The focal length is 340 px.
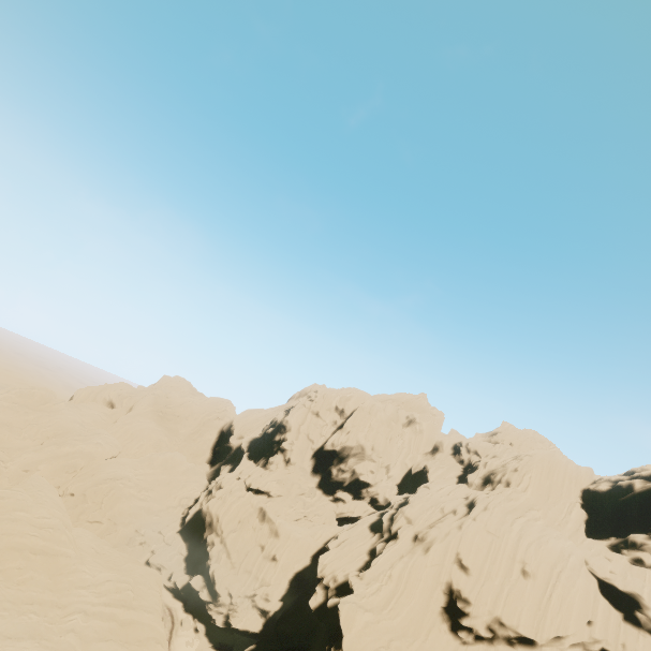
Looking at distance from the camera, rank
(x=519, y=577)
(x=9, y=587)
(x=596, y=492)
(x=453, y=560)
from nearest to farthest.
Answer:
(x=9, y=587) < (x=519, y=577) < (x=453, y=560) < (x=596, y=492)

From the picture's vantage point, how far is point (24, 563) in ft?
97.0

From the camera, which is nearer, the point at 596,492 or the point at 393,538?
the point at 393,538

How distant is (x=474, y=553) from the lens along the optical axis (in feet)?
117

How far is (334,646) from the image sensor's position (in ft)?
102

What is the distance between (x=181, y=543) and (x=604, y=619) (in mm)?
54838

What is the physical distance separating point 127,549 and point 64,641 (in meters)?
30.2

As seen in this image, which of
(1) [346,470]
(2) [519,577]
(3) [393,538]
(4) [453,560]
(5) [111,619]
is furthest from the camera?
(1) [346,470]

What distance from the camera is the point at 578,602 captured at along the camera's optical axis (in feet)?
103

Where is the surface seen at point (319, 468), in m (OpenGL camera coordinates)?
(-1.06, -25.18, -58.72)

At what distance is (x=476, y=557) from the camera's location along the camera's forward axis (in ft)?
116

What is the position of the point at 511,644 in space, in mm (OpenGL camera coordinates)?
(17113, -29622, -30832)

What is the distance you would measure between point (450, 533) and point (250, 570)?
2851 cm

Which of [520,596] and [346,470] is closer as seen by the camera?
[520,596]

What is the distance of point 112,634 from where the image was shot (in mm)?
29996

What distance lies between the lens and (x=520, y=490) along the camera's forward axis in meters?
43.9

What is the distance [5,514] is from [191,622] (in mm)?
30890

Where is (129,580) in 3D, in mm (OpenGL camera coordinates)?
(-19881, -26209, -34320)

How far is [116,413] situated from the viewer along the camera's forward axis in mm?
78673

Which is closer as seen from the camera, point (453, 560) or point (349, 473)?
point (453, 560)

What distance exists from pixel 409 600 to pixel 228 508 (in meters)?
28.5

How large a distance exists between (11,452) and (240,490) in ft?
128

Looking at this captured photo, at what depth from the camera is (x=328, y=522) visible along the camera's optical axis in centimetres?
5713
